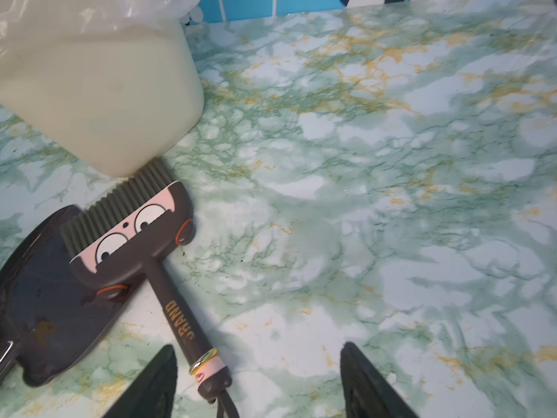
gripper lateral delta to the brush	Left 15cm.
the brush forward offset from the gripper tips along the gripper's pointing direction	19cm.
